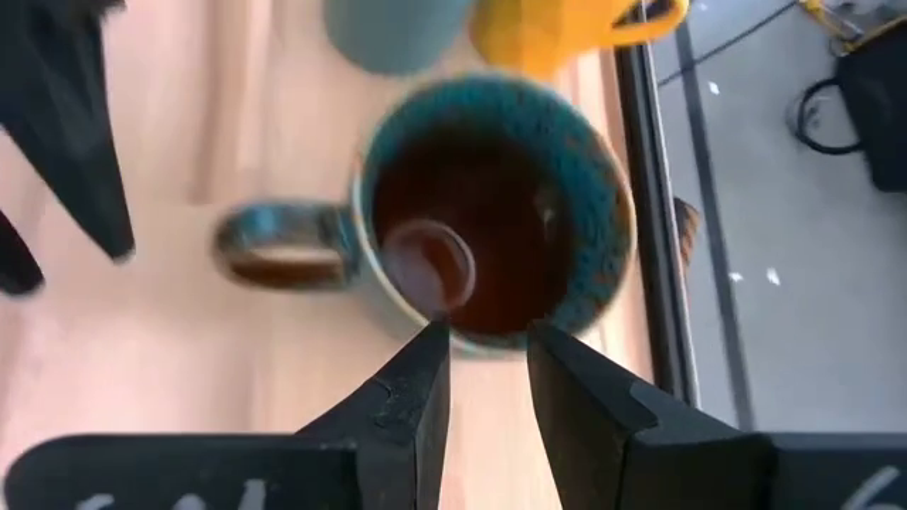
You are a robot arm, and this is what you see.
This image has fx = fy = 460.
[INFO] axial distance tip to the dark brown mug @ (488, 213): 11.5 cm.
